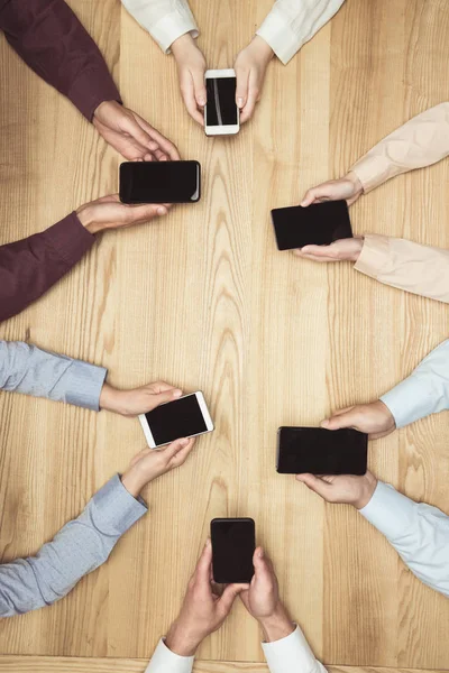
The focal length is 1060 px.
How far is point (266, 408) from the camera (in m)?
1.964
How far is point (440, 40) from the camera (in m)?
1.985
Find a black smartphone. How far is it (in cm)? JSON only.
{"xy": [321, 451], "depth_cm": 191.0}
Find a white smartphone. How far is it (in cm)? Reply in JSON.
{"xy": [176, 420], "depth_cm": 192.5}
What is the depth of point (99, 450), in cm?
197.7
